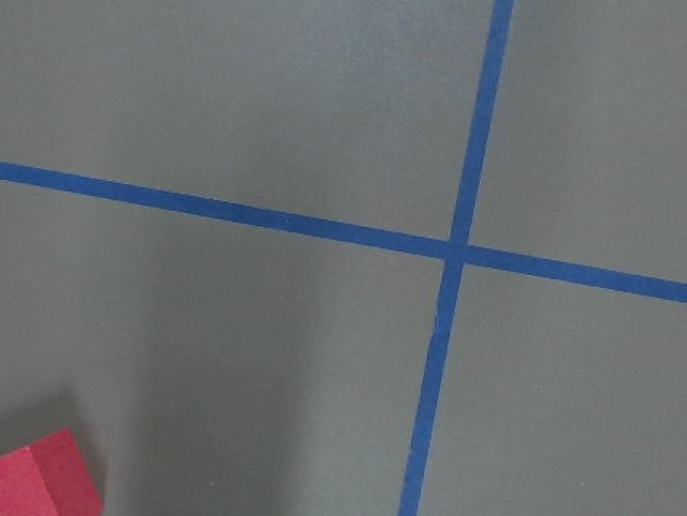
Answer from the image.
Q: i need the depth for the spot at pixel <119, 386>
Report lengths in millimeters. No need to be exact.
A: 364 millimetres.
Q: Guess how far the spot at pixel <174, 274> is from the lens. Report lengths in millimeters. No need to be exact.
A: The camera is 367 millimetres from the spot at pixel <174, 274>.
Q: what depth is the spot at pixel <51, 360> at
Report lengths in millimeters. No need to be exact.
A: The depth is 365 millimetres.
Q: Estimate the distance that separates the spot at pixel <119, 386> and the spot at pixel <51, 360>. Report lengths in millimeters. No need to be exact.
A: 41 millimetres or so.
